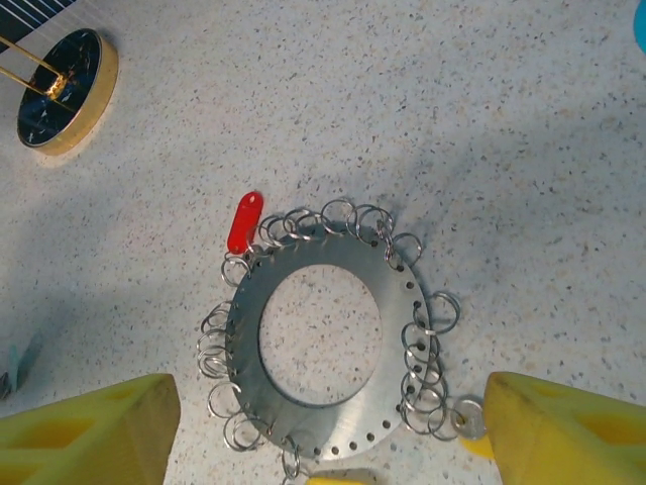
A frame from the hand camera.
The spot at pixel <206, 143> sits 0.34m from the camera.
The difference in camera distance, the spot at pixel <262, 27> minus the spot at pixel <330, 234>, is 0.09m.
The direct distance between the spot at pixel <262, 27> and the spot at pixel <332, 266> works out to 0.23m.
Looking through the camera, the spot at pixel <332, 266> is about 0.25m away.
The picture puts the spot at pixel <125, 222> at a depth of 0.36m.
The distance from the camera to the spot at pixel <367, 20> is 0.29m.
